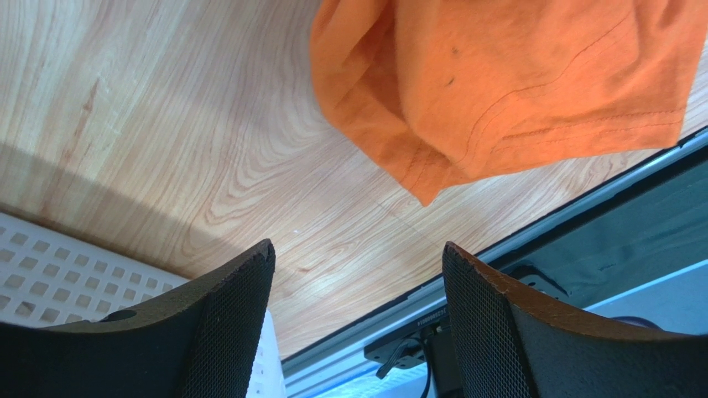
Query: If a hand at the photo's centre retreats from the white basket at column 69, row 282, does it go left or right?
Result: right
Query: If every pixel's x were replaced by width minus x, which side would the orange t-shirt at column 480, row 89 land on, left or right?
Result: left
